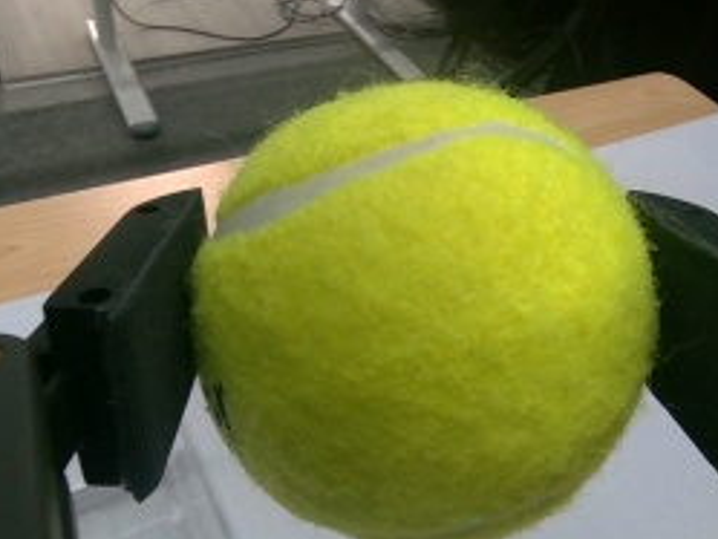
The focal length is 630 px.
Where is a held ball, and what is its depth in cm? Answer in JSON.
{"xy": [422, 309], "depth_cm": 7.4}
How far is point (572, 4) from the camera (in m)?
1.627
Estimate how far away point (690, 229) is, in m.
0.095
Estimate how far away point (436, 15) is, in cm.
216.7
